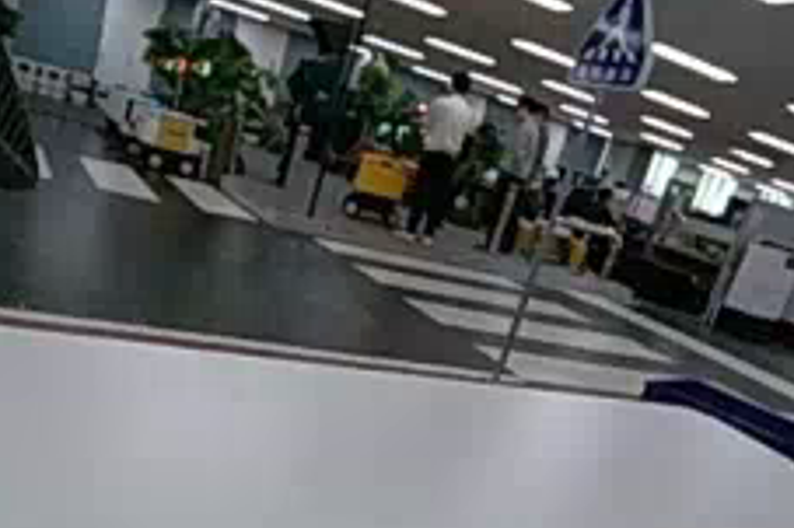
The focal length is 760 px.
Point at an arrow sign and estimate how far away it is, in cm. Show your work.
Location: (613, 61)
Endpoints: (612, 1), (612, 89)
Size in pixels = 89 - 1 = 88 px
Real size ~ 39.1 cm
Depth = focal length * real size / size in pixels = 760 * 39.1 / 88 = 337.7 cm
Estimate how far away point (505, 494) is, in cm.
61.9
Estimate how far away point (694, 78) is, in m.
6.634
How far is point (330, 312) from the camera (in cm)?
453.2
